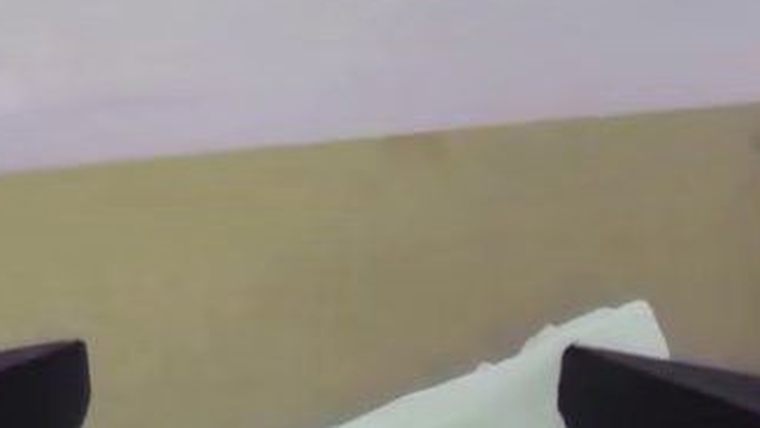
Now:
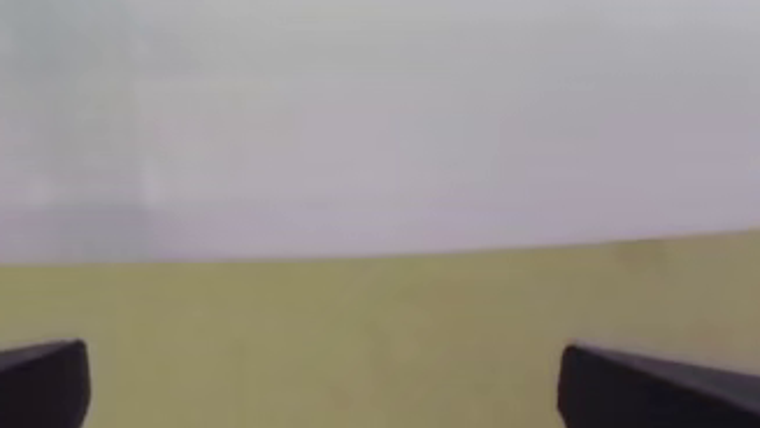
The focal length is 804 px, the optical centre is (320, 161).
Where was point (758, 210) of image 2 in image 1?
[577, 100]
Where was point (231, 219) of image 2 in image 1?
out of view
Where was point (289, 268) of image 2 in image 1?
[3, 186]
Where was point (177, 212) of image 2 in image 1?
out of view
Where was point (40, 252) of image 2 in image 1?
out of view
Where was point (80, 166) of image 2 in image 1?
out of view
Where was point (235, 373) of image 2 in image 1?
out of view
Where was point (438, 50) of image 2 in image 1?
out of view
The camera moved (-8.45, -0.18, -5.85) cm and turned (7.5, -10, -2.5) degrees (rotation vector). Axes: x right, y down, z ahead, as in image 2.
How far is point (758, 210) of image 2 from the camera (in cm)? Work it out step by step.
Match in image 1: (577, 100)
Lens distortion: too large to triangulate
Estimated depth ≈ 74.9 cm
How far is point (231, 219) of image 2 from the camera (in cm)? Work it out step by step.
Match in image 1: out of view, so can't triangulate
Estimated depth ≈ 66.2 cm
